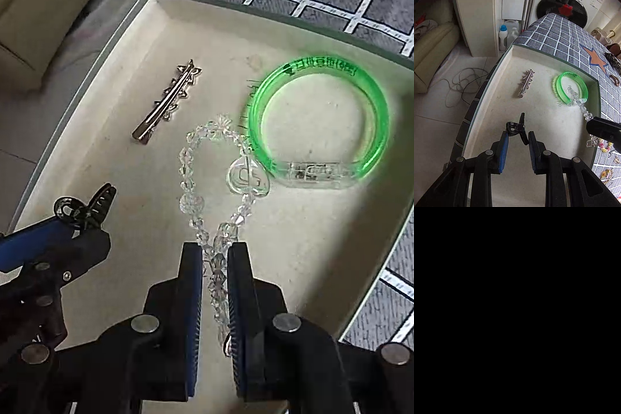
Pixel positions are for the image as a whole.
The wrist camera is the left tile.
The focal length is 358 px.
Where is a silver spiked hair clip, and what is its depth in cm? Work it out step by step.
Pixel: (166, 108)
Endpoints: (140, 142), (194, 64)
Apparent size = √((194 - 140)² + (142 - 64)²) = 95 px
Actual size ≈ 6.3 cm
Distance from the camera = focal length × actual size / apparent size = 358 × 6.3 / 95 = 23.7 cm
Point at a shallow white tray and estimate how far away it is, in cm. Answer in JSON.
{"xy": [342, 233], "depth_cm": 17.4}
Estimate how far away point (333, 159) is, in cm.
18.5
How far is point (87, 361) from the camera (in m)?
0.067
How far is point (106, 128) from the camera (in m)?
0.255
